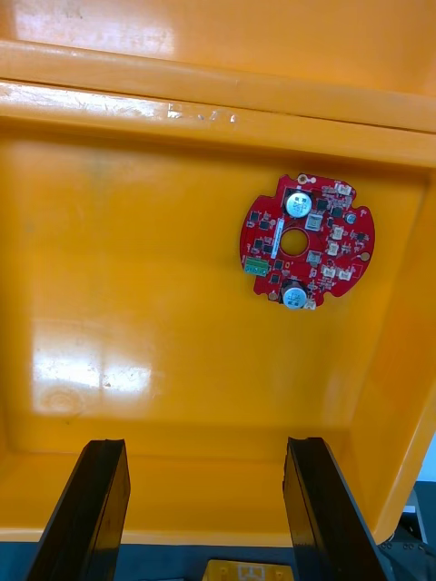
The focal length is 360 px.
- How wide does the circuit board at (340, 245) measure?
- Approx. 9.1 centimeters
